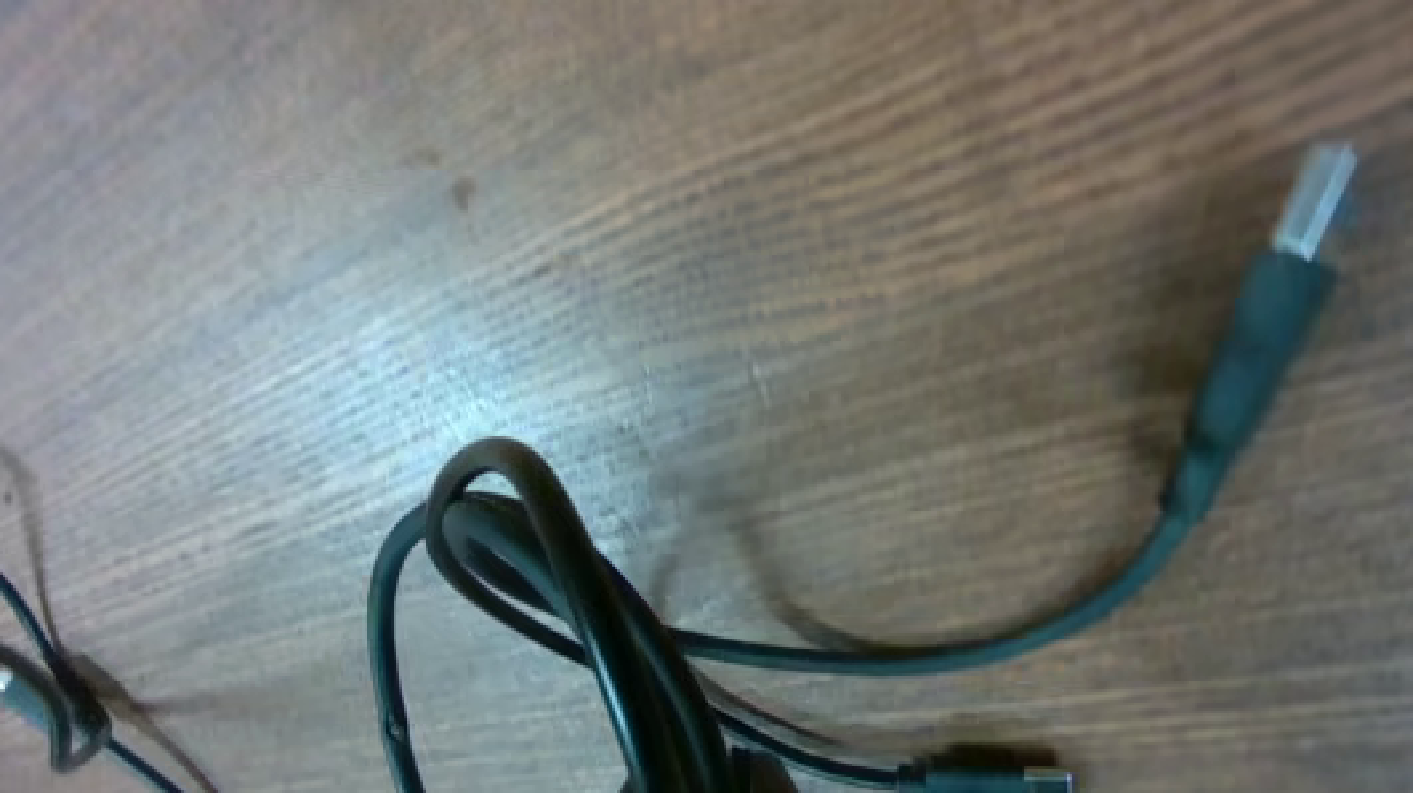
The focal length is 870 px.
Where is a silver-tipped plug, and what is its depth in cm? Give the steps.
Position in the image: (1329, 160)
Opposite edges: (1293, 254), (1339, 144)
Size in pixels = √((1339 - 1293)² + (254 - 144)²) = 119 px
Actual size ≈ 1.5 cm
Distance from the camera = focal length · actual size / size in pixels = 870 · 1.5 / 119 = 11.0 cm
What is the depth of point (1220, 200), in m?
0.12
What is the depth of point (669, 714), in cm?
7.9
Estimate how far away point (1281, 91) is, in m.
0.12
